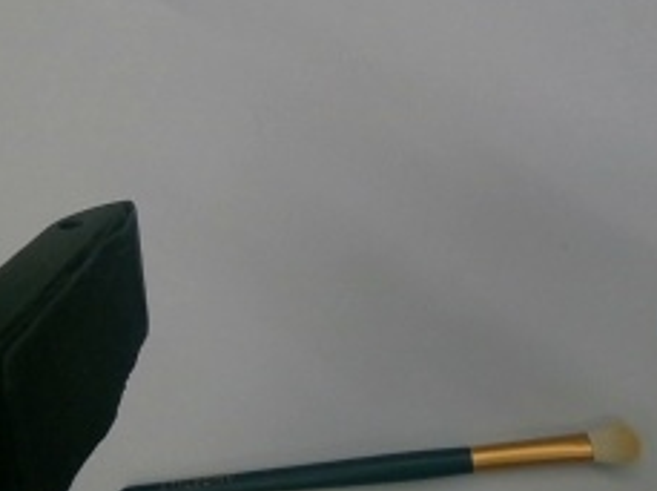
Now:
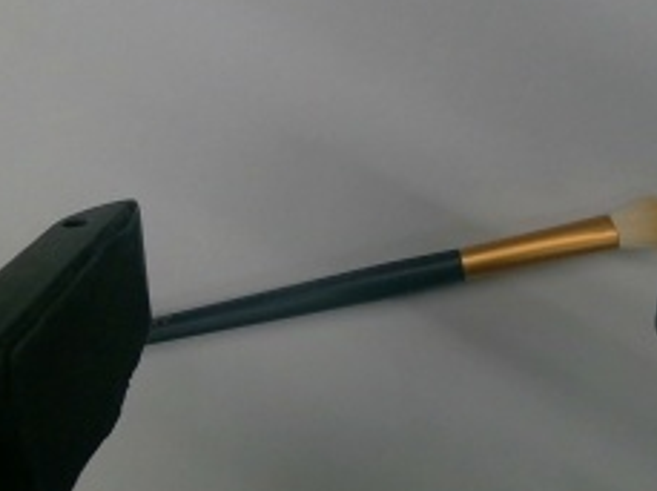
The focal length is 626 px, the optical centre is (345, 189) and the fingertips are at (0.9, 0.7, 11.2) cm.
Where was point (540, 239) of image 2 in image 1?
[532, 446]
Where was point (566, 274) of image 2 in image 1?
[552, 478]
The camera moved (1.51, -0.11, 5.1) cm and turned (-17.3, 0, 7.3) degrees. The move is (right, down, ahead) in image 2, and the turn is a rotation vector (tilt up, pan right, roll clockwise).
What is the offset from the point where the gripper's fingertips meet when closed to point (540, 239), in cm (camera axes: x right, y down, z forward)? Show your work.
Same point in image 1: (532, 446)
Lens distortion: small, but the point shifts too little to triangulate reliably
Estimated depth ~ 14.2 cm
Right of the camera = (x - centre x) * depth / focal length = (540 - 345) * 14.2 / 626 = 4.4 cm
Down from the camera = (y - centre y) * depth / focal length = (239 - 189) * 14.2 / 626 = 1.1 cm
From the fingertips = (right, down, depth) - fingertips = (4.4, 1.1, 14.2) - (0.9, 0.7, 11.2) = (3.5, 0.4, 3.0) cm
Between the fingers? no
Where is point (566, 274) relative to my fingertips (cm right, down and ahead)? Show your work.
Same point in image 1: (552, 478)
Lens distortion: small, but the point shifts too little to triangulate reliably
Estimated depth ~ 14.5 cm
Right of the camera = (x - centre x) * depth / focal length = (566 - 345) * 14.5 / 626 = 5.1 cm
Down from the camera = (y - centre y) * depth / focal length = (274 - 189) * 14.5 / 626 = 2.0 cm
From the fingertips = (right, down, depth) - fingertips = (5.1, 2.0, 14.5) - (0.9, 0.7, 11.2) = (4.2, 1.3, 3.3) cm
Between the fingers? no
